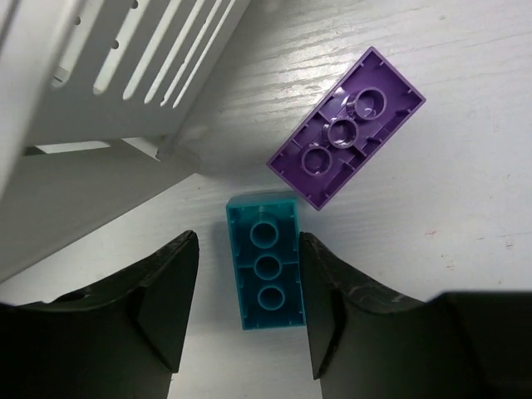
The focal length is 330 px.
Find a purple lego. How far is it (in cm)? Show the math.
Pixel: (374, 100)
Opposite edges: (291, 185), (398, 73)
Size in pixels = √((398 - 291)² + (185 - 73)²) = 155 px
Actual size ≈ 6.3 cm
Depth = focal length × actual size / size in pixels = 330 × 6.3 / 155 = 13.4 cm
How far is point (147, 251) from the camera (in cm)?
17.9
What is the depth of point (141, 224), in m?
0.176
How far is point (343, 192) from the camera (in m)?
0.165
